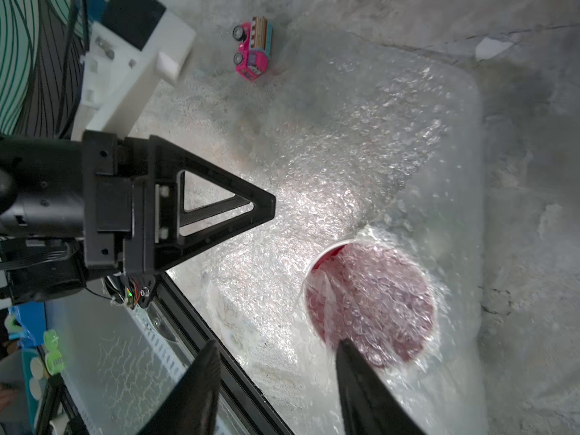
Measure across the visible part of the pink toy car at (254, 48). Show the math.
Real size: about 3.6 cm
Opposite edges: (238, 48), (271, 48)
Apparent size = 271 - 238 = 33 px
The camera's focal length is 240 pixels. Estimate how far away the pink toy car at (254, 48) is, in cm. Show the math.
Depth = focal length * real size / apparent size = 240 * 3.6 / 33 = 26.2 cm
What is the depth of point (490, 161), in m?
0.183
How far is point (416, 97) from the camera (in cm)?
20.3
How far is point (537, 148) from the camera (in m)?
0.171
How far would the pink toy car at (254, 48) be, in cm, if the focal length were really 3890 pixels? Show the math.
Depth = focal length * real size / apparent size = 3890 * 3.6 / 33 = 424.4 cm
